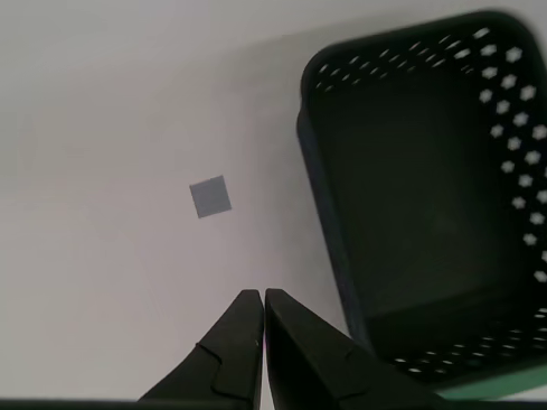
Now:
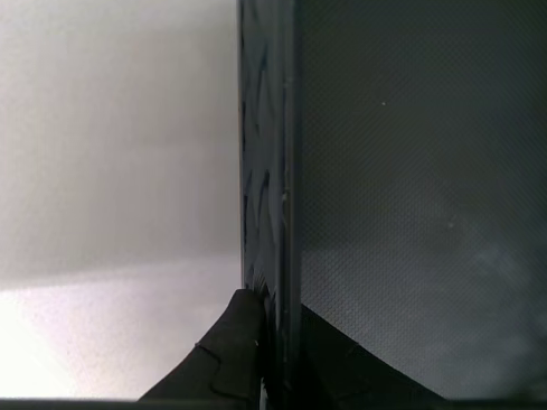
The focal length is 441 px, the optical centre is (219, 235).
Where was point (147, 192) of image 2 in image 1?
[303, 225]
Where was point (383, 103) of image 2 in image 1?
[392, 172]
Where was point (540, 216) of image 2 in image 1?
[481, 204]
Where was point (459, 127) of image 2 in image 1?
[428, 174]
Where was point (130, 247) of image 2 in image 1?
[301, 248]
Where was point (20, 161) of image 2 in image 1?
[255, 222]
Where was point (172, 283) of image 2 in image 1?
[320, 260]
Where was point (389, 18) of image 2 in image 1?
[385, 140]
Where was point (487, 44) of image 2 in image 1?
[429, 140]
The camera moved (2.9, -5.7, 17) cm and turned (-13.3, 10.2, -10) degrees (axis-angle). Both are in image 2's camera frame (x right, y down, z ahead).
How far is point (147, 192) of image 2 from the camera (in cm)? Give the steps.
In image 1: (303, 225)
Lens distortion: small
Corrected for the turn = (303, 225) rotated by (13.3, -10.2, 10) degrees = (234, 130)
Disparity in x = 234 - 147 = 87 px
Pixels from centre = 234 - 219 = 15 px
Depth = (focal length × move right - pixels from centre × move ahead) / disparity = (441 × 2.9 - 15 × 17) / 87 = (1278.9 - 255) / 87 = 1023.9 / 87 = 11.8 cm
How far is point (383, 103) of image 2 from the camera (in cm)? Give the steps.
In image 1: (392, 172)
Lens distortion: small
Corrected for the turn = (392, 172) rotated by (13.3, -10.2, 10) degrees = (330, 94)
Disparity in x = 330 - 383 = -53 px
Pixels from centre = 330 - 219 = 111 px
Depth = (focal length × move right - pixels from centre × move ahead) / disparity = (441 × 2.9 - 111 × 17) / (-53) = (1278.9 - 1887) / (-53) = -608.1 / (-53) = 11.5 cm
